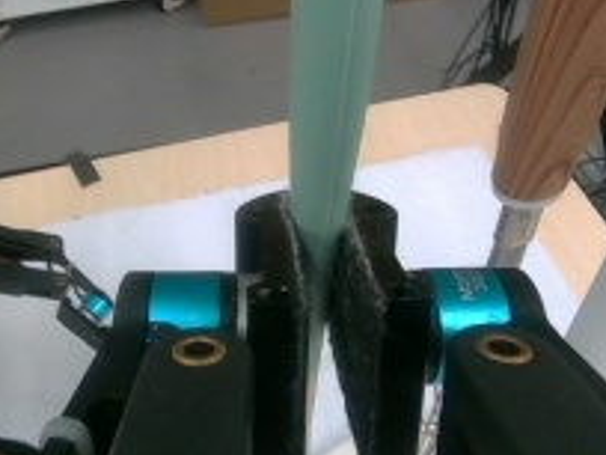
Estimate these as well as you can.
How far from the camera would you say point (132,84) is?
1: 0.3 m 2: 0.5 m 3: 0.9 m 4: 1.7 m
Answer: 4
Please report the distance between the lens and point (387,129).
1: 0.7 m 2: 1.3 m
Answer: 1
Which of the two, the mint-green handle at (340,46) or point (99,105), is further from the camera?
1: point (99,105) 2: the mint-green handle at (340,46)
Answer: 1
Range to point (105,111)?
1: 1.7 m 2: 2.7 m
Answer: 1
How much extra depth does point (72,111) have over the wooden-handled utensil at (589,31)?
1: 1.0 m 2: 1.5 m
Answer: 2
